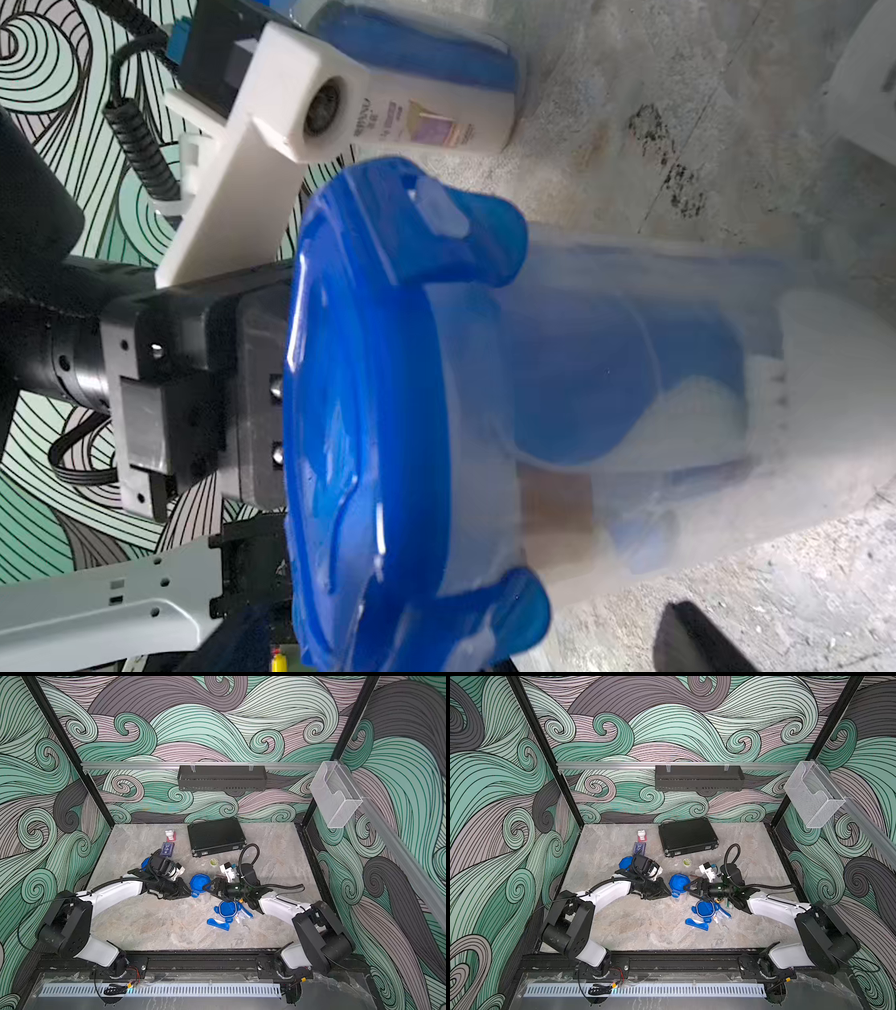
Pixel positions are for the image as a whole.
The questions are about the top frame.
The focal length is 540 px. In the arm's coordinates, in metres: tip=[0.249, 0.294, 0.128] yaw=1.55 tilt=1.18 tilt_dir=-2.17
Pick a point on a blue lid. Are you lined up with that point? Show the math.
Blue lid: pixel (376, 432)
Going straight down, the gripper lands at: (865, 538)
Offset right in the picture: about 0.018 m, after correcting for the viewing angle (in raw pixels, the point is left of the landing spot)
Offset up in the picture: about 0.035 m
Picture right, in the arm's axes = (cos(yaw), sin(yaw)) = (cos(1.55), sin(1.55)) = (0.021, 1.000)
Picture up, in the arm's axes = (-sin(yaw), cos(yaw)) = (-1.000, 0.021)
Move = offset right * picture right + offset up * picture up = 0.018 * (0.021, 1.000) + 0.035 * (-1.000, 0.021) = (-0.035, 0.019) m
New position = tip + move = (0.249, 0.294) + (-0.035, 0.019) = (0.214, 0.313) m
Length of the move = sqrt((-0.035)^2 + 0.019^2) = 0.040 m
Lined up (within 0.02 m)? 0.040 >= 0.02, so no
